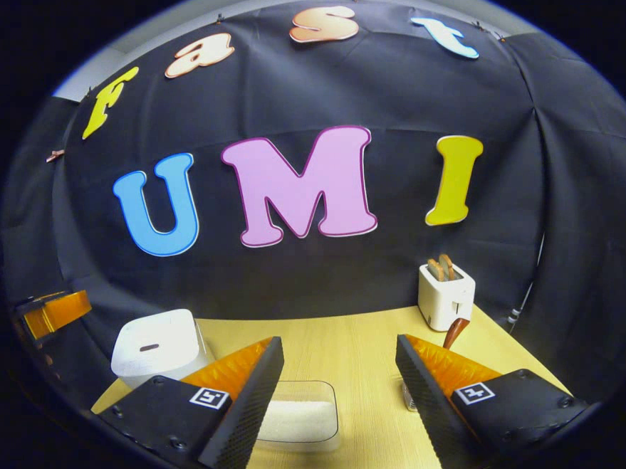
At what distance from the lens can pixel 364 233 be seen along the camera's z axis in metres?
0.589

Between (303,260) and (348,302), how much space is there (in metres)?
0.222

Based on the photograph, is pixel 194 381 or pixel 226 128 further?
pixel 226 128

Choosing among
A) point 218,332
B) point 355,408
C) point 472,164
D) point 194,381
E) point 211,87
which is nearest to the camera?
point 194,381

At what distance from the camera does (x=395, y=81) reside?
44.3cm

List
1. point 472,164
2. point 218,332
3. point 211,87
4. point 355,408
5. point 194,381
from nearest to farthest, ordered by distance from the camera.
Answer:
point 194,381
point 355,408
point 211,87
point 472,164
point 218,332

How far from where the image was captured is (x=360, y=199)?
54.6cm

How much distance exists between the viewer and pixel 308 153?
0.505 m

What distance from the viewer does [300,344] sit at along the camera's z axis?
1.922 ft

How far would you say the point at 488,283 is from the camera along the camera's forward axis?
613 mm

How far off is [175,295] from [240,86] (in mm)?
756

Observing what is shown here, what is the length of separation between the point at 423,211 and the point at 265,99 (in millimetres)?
533

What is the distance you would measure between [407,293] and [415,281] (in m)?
0.054

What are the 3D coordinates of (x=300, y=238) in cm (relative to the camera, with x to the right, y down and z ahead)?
(-3.1, 1.0, 58.5)

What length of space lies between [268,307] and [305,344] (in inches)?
7.09

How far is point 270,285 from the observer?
0.646 meters

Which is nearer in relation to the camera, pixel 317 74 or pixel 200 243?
pixel 317 74

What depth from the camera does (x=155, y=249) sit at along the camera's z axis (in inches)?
22.48

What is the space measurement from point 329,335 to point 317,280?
7.52 inches

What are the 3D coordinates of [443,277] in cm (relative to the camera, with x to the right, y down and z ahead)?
(36.4, 13.4, 55.5)

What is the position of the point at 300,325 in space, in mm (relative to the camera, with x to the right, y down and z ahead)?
(-43, 331, 682)

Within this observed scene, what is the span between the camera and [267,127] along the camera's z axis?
0.483 meters

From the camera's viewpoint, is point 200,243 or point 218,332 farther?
point 218,332
